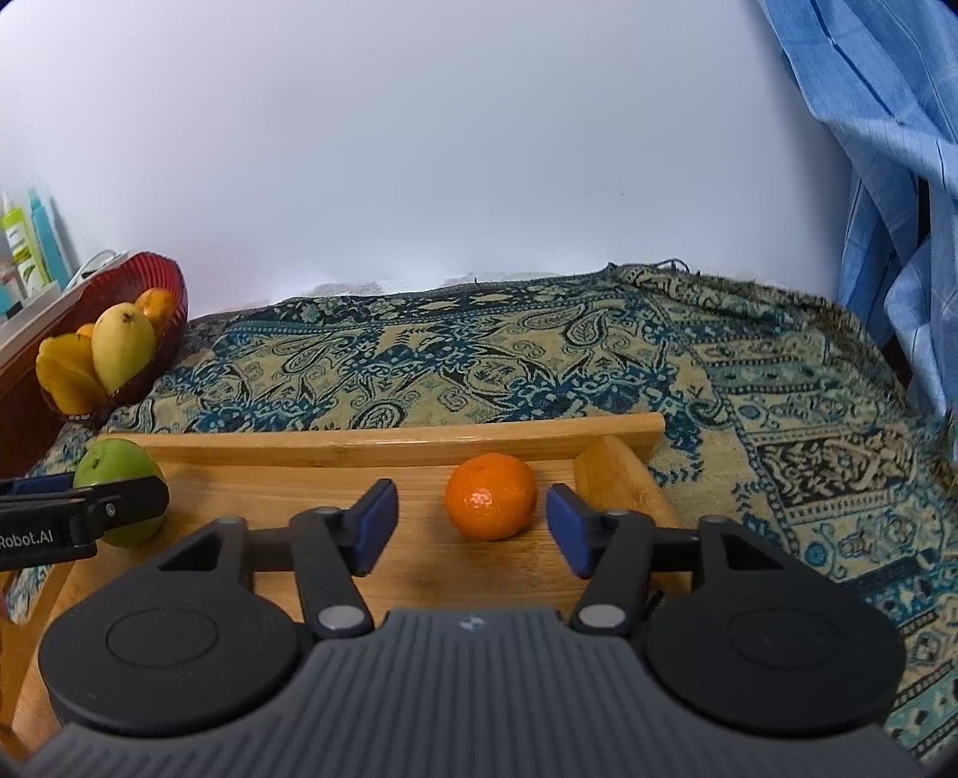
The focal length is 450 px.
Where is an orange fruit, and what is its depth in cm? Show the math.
Position in the image: (490, 492)
Edge pixels: (445, 496), (536, 496)
Size in the image = 536 - 445 = 91 px
Actual size ≈ 3.6 cm
Depth = focal length * actual size / size in the image = 450 * 3.6 / 91 = 17.8 cm
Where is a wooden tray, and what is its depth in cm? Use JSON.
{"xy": [267, 476], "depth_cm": 22.6}
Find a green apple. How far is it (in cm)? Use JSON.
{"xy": [108, 460], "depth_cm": 16.4}
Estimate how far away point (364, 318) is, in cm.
40.9
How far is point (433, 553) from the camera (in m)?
0.176
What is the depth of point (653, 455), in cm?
21.3
